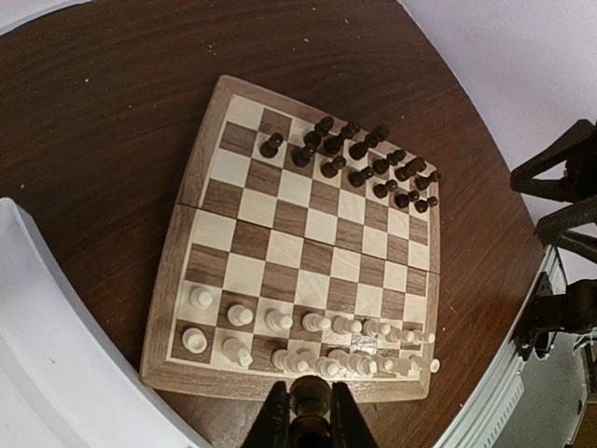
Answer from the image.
- Estimate the straight-line distance from the gripper tips to the dark pawn seen at (268, 149). I need it in centimetres. A rough figure will do. Say it as you would aloud.
- twenty-two centimetres
- lateral delta fingertips to the board seen at (268, 233)
I need it in centimetres. A rough figure will do. Say it as you would aloud.
- four centimetres to the left
- Compute the distance along the gripper's forward axis from the finger tips to the board seen at (268, 233). I need it in centimetres. A rough figure will do. Say it as you would aloud.
- seventeen centimetres
